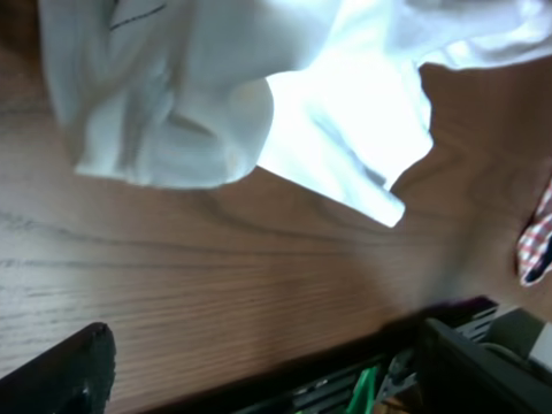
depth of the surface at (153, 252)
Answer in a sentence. I'd say 7.8 inches.
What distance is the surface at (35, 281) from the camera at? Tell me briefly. 6.5 inches, roughly.
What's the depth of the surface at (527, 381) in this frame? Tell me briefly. 2.6 inches, roughly.
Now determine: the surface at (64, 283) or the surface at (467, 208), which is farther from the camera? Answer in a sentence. The surface at (467, 208) is farther.
